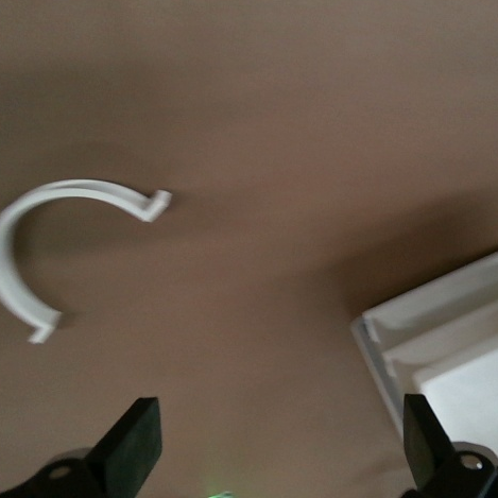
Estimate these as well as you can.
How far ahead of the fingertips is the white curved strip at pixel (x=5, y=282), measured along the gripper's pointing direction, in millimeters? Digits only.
210
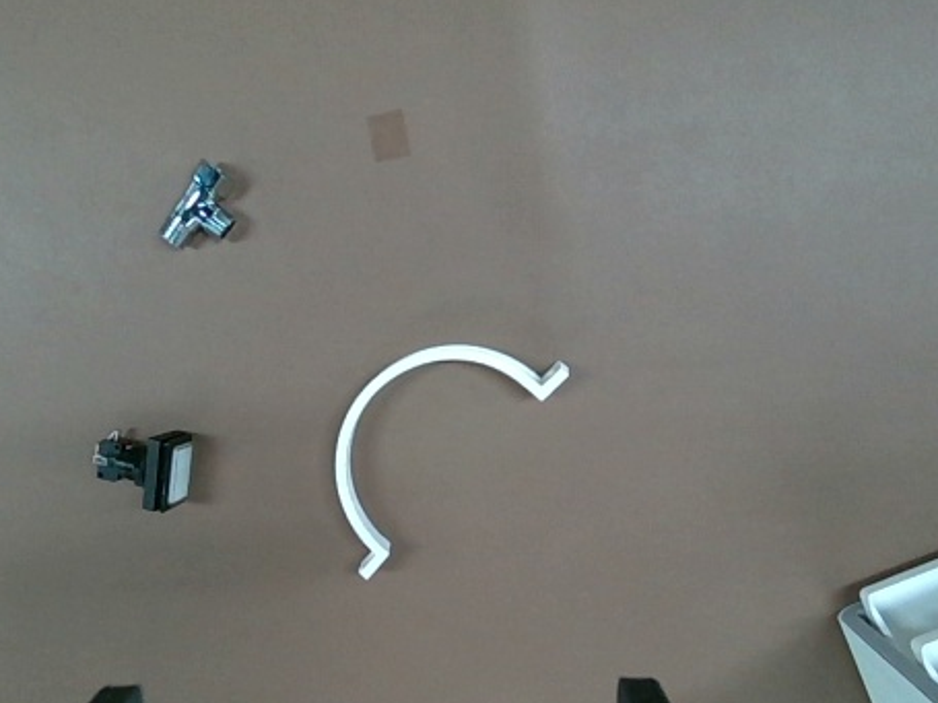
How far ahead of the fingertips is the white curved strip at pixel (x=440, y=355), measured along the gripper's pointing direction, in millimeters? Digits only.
375
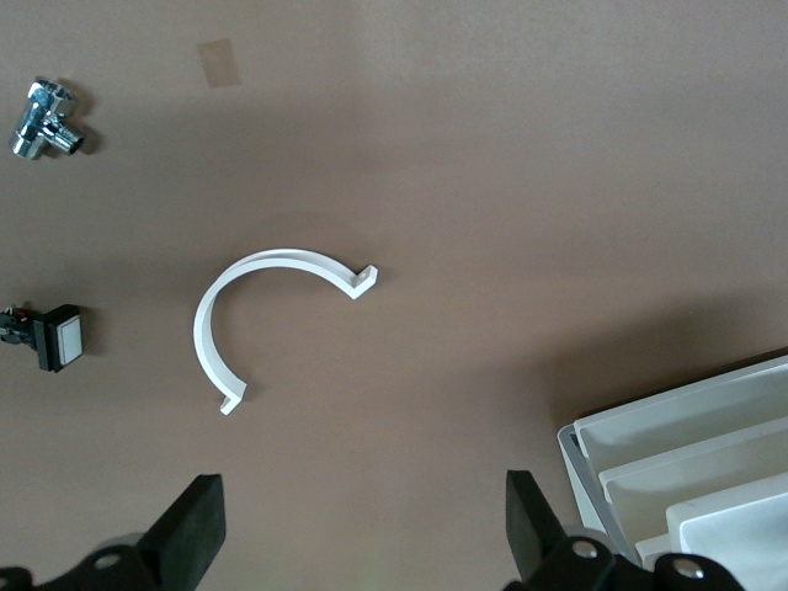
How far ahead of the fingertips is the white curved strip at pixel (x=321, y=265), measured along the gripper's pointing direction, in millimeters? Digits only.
233
